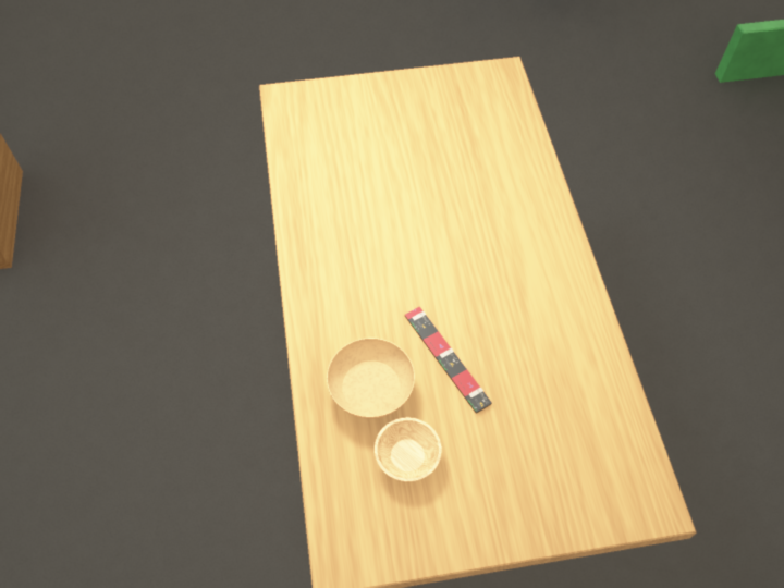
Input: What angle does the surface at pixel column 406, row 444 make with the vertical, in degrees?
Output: 87°
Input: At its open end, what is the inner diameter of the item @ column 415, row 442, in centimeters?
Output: 8.4 cm
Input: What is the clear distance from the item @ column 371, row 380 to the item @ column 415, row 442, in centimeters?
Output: 1.0 cm
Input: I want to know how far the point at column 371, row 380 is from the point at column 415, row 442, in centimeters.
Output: 11.4 cm
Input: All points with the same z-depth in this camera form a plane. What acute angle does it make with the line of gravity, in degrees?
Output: 57°
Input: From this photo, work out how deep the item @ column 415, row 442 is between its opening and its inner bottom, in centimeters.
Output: 2.4 cm
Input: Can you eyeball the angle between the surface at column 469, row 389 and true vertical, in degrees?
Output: 89°
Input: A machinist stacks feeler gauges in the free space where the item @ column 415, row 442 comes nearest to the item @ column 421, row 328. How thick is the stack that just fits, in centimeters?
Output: 7.6 cm
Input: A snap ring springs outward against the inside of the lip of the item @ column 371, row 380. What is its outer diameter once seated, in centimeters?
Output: 12.3 cm
